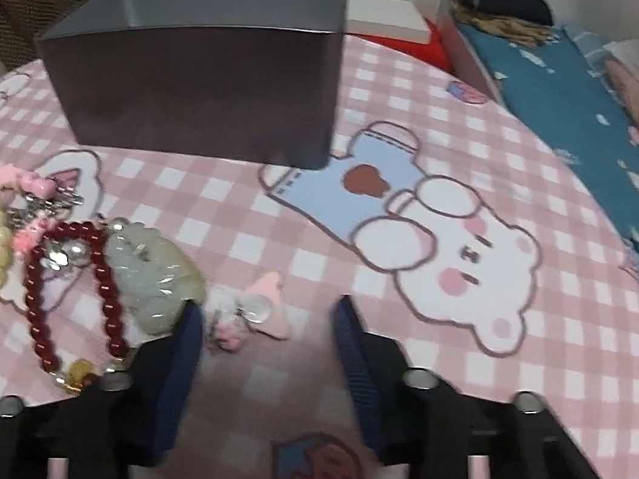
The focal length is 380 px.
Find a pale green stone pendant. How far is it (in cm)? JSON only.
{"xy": [154, 282], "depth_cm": 12.9}
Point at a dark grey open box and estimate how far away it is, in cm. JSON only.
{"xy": [205, 67], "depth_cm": 13.8}
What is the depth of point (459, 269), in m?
0.138
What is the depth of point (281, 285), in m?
0.138
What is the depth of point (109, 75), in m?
0.149
